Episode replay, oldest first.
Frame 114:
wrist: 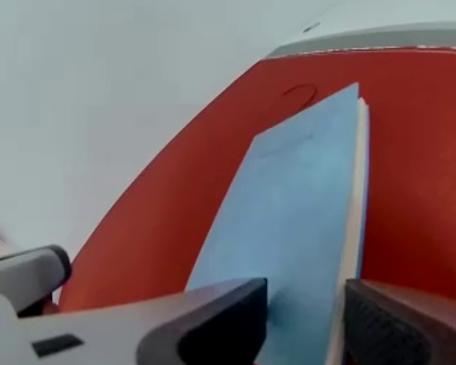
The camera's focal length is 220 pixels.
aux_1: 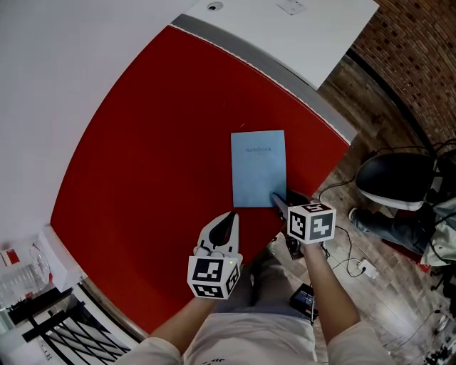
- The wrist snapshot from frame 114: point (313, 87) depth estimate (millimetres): 291
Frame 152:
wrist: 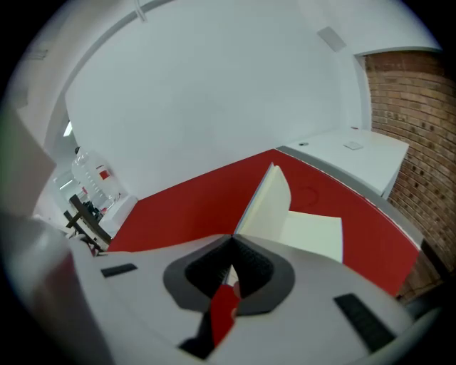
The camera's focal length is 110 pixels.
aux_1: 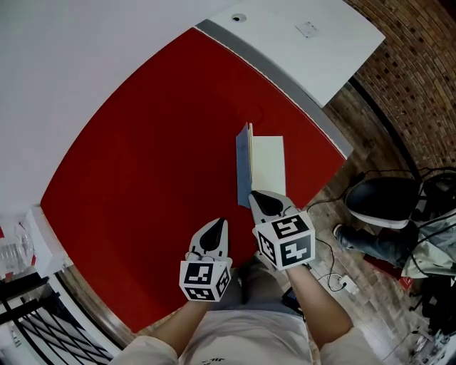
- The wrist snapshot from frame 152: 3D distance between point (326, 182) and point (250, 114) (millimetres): 534
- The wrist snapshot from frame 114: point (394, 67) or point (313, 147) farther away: point (394, 67)
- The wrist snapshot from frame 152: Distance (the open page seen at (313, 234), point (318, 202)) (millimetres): 107
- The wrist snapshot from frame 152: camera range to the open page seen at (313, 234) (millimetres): 190
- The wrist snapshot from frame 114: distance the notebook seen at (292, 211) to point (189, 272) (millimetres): 149
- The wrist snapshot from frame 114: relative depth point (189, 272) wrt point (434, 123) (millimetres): 120
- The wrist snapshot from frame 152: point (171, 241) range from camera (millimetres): 314
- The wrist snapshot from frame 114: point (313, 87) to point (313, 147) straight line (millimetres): 193
